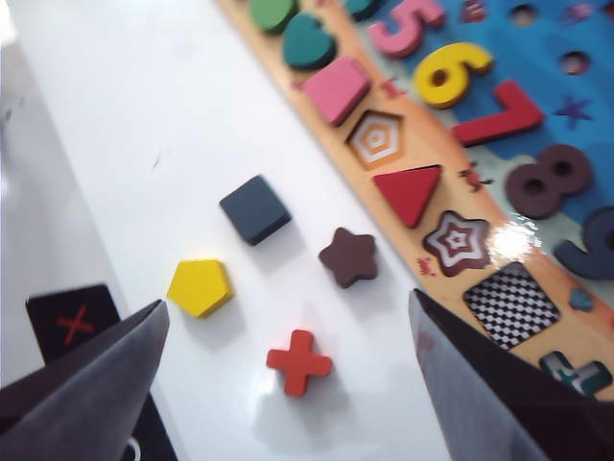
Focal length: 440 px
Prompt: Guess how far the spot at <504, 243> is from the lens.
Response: 8.3 inches

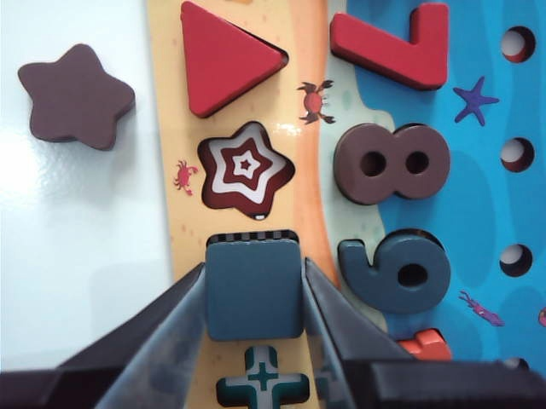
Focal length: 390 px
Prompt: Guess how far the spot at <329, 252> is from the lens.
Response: 5.3 inches

